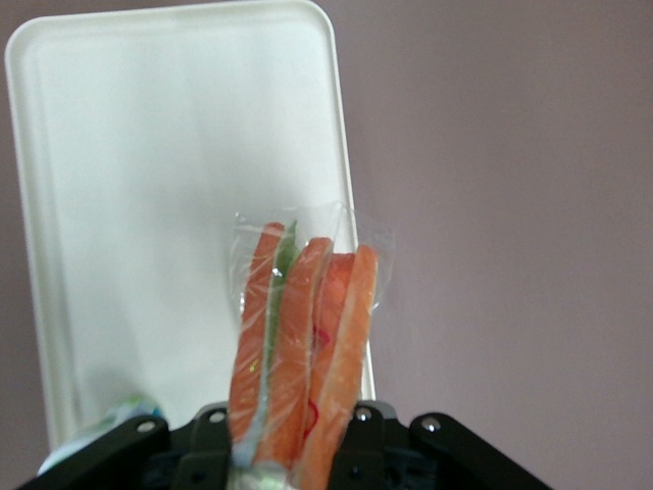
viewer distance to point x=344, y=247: 0.33 m
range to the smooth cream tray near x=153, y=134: 0.33 m
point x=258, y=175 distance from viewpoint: 0.33 m
